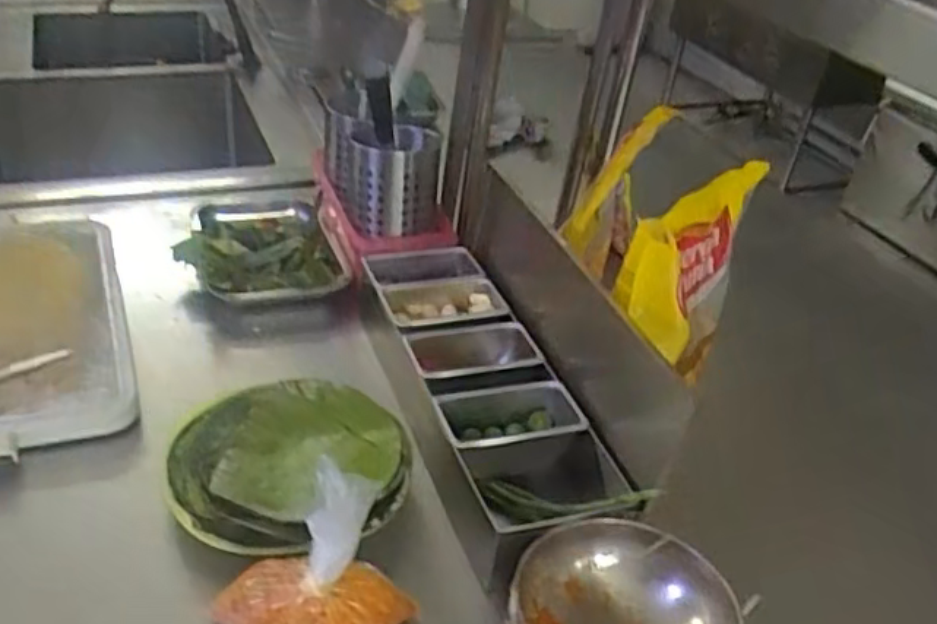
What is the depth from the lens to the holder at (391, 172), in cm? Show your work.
Edges: (367, 119), (367, 237)
Real span across the line of sight: about 15.6 cm
Span in the image = 237 - 119 = 118 px
Focal length: about 840 px
Distance = focal length * real span / span in the image = 840 * 15.6 / 118 = 111.1 cm
